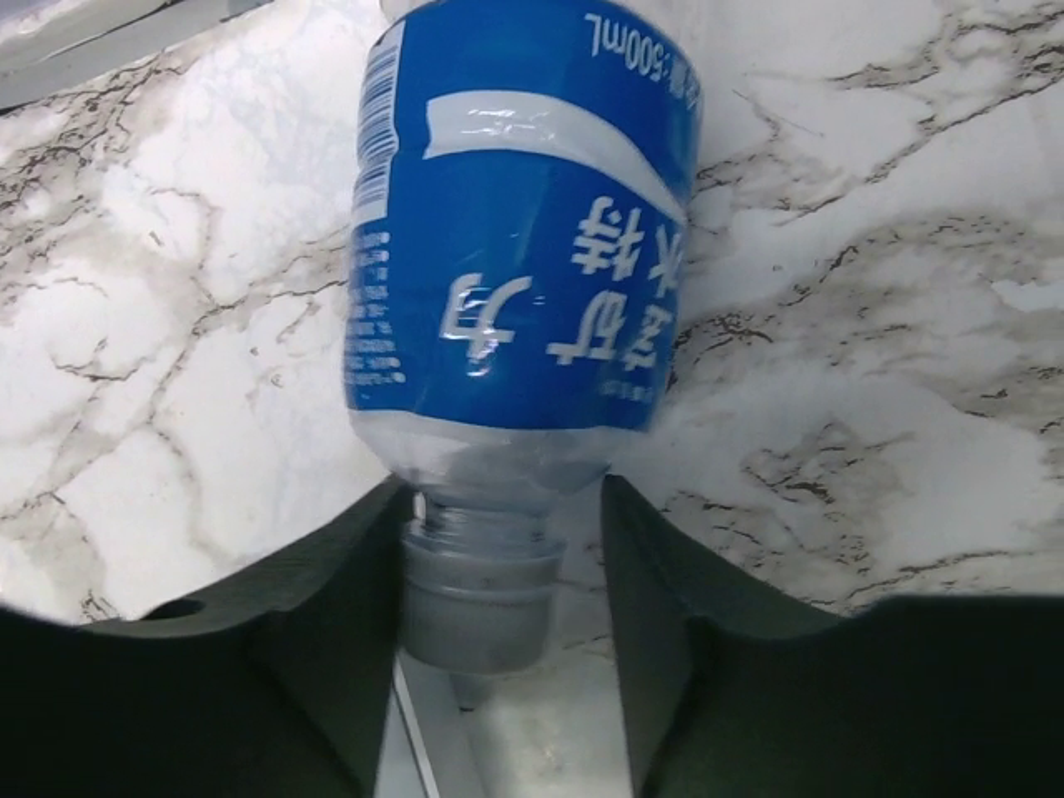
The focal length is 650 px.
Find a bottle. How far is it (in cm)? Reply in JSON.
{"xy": [529, 125], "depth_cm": 9.9}
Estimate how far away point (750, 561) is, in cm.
14.9
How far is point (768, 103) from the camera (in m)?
0.149
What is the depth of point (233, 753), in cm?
6.3
